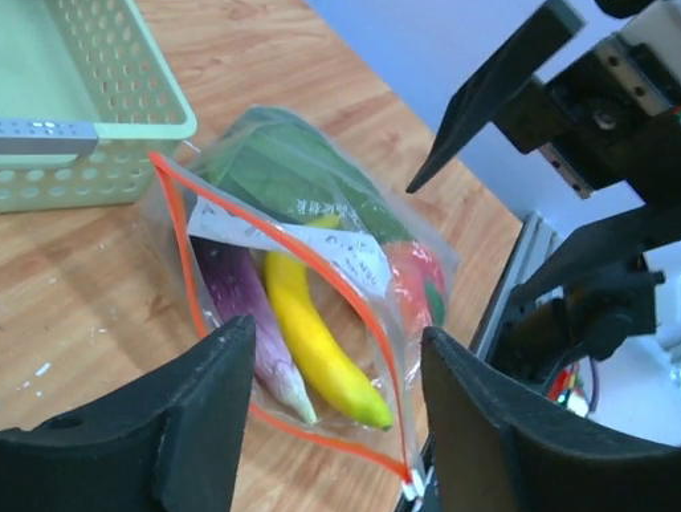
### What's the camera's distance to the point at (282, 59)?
59.2cm or so.

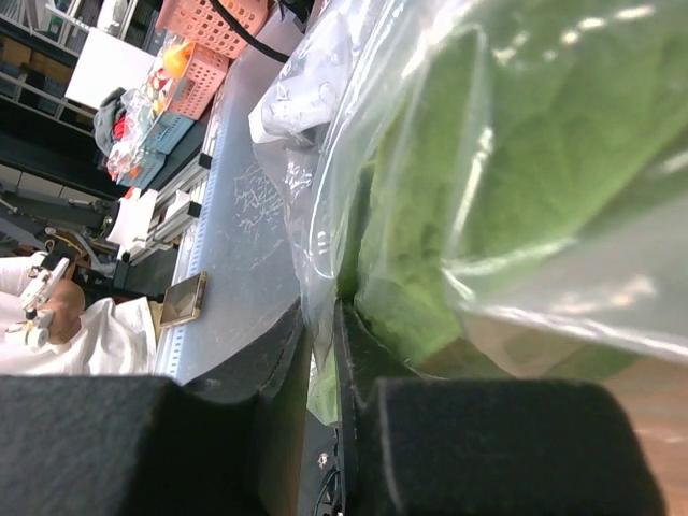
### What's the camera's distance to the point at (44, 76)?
403.1cm or so.

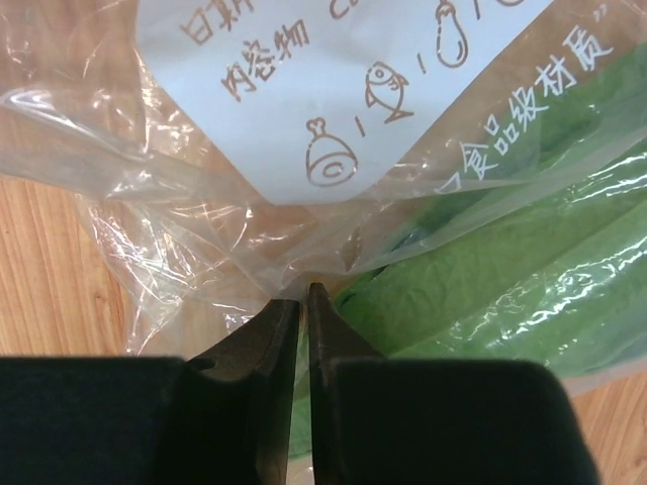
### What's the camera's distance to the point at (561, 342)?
16.0cm or so.

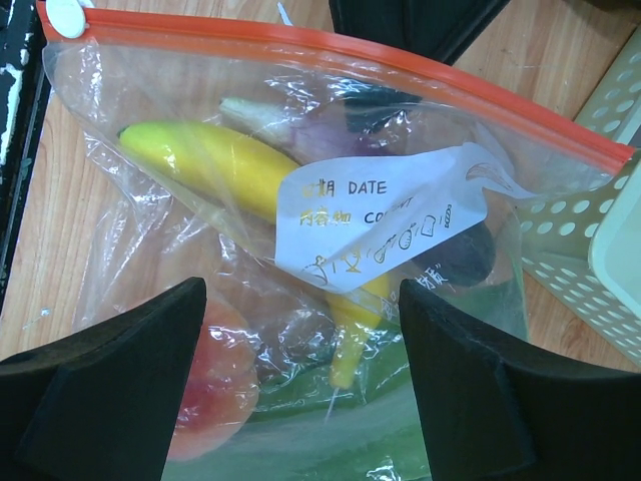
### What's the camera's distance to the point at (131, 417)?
9.1cm or so.

